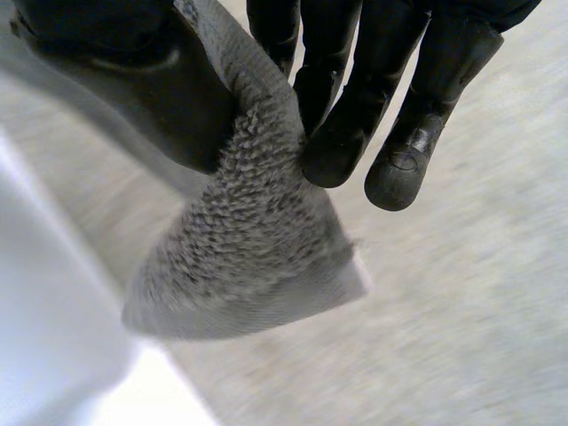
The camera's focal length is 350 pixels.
Input: Say the depth of the spot at (63,406).
Output: 40.3 centimeters
Input: Tell me the distance between the camera and the spot at (71,263).
Output: 58.2 centimeters
Input: I want to know how far the spot at (550,135) is from the spot at (71,263).
Output: 80.9 centimeters
Input: Okay, the spot at (536,151) versus the spot at (136,202): which one's closer to the camera?
Output: the spot at (536,151)
Input: So how far away from us is the spot at (550,135) in this picture?
Output: 55.2 centimeters
Input: does the spot at (236,367) sit further than 30 centimeters away from the lens
Answer yes or no.
Output: yes
Input: What's the distance from my viewpoint to the spot at (49,191)?
Output: 66.8 centimeters
Input: Estimate how far the spot at (49,191) lies from the spot at (236,367) in the physical scene.
Output: 48.7 centimeters
